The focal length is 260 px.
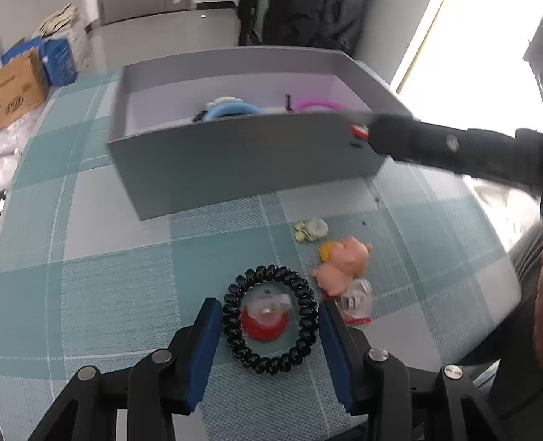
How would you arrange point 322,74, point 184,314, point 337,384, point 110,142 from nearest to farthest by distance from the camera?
point 337,384 → point 110,142 → point 184,314 → point 322,74

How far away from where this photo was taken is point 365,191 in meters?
0.188

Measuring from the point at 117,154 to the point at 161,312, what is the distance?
0.081 meters

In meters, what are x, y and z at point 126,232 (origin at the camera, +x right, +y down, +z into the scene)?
(-0.088, 0.006, 0.141)

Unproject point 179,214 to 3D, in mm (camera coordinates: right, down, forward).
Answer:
(-56, -4, 153)

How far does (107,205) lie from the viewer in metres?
0.148

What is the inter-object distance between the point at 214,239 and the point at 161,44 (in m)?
1.620

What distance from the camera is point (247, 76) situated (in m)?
0.189

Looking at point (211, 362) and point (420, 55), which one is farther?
point (420, 55)

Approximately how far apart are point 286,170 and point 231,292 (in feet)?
0.260

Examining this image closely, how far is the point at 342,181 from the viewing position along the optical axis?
0.619 feet

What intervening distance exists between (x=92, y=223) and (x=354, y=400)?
0.554 ft

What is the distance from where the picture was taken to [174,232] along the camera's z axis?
0.480 ft

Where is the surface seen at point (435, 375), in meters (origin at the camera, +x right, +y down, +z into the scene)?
(0.055, 0.049, 0.062)

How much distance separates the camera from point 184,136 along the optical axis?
0.360ft

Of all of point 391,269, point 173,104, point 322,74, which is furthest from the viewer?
point 322,74

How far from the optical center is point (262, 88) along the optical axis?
7.98 inches

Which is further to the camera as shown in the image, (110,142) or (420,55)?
(420,55)

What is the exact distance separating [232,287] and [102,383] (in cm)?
7.7

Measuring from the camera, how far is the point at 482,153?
68mm

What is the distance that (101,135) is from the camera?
0.596 feet

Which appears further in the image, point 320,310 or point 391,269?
point 391,269

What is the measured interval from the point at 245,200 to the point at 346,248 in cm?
7.0
